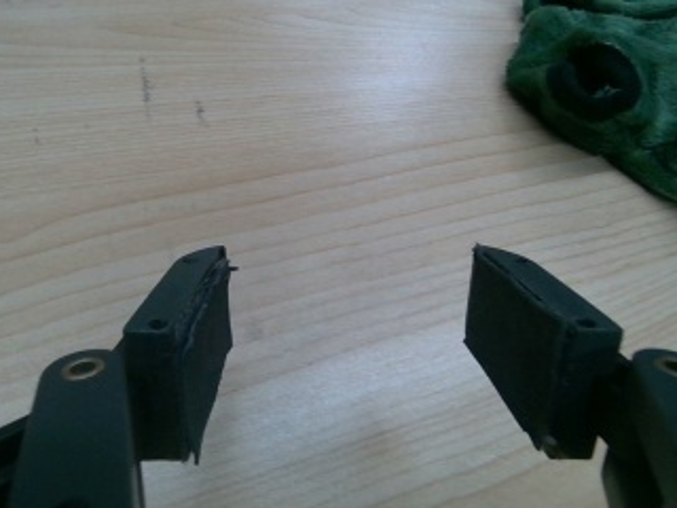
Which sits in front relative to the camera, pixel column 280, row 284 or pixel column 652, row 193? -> pixel column 280, row 284
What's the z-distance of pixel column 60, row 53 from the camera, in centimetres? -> 19.3 cm
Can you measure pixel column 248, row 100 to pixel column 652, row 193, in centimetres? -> 18.1 cm
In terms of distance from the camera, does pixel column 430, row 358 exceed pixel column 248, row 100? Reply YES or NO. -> NO
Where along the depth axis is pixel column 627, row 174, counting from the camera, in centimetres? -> 21.4 cm
